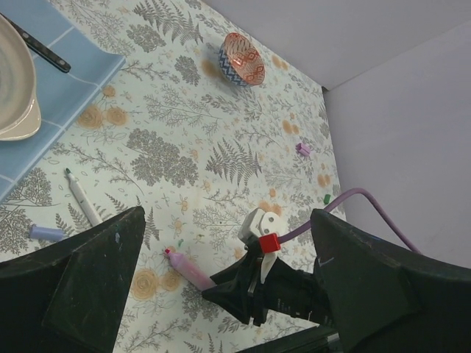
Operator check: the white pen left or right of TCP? left
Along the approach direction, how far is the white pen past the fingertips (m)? 0.124 m
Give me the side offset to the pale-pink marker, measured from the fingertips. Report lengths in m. 0.071 m to the left
